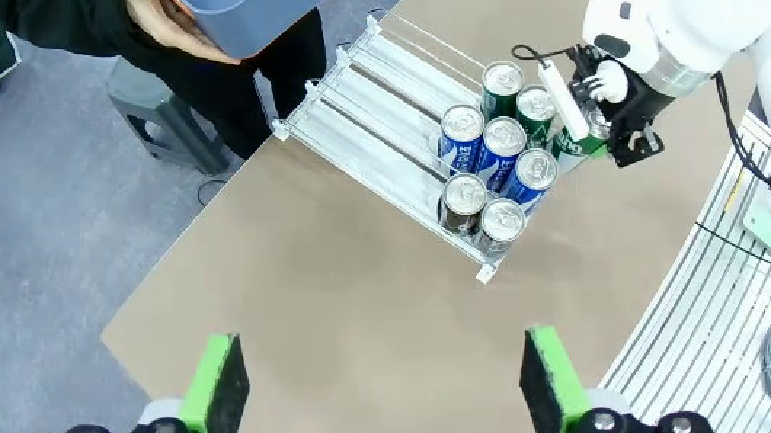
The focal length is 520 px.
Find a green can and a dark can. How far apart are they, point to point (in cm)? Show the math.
Green can: at (504, 79), depth ≈ 63.1 cm
Dark can: at (461, 202), depth ≈ 60.1 cm
Offset across the image ≈ 16.2 cm
Depth offset = 63.1 - 60.1 = 3.0 cm
Straight-line distance = sqrt(offset across the image^2 + depth offset^2) = sqrt(16.2^2 + 3.0^2) = 16.5 cm
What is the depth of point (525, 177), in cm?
58.6
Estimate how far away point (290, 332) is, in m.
0.680
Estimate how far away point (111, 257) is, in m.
1.637
